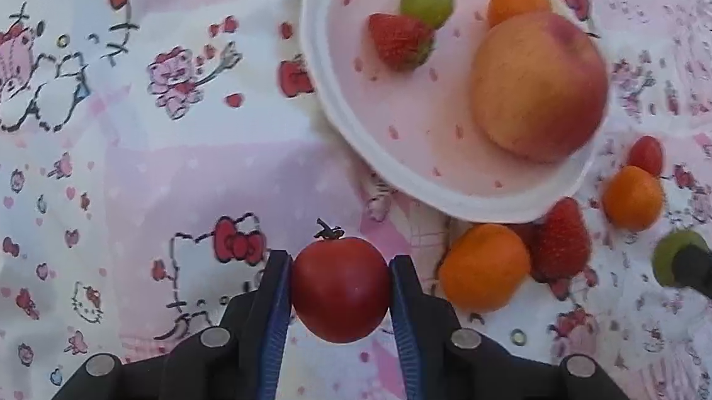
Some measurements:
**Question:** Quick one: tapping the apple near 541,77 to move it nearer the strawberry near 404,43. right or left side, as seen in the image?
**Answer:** right

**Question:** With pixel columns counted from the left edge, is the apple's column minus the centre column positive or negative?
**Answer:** positive

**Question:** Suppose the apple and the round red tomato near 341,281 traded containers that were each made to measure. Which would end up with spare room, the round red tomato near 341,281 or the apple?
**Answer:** the round red tomato

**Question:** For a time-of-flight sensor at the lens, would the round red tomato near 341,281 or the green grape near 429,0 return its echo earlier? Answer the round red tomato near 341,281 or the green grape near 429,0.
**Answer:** the round red tomato

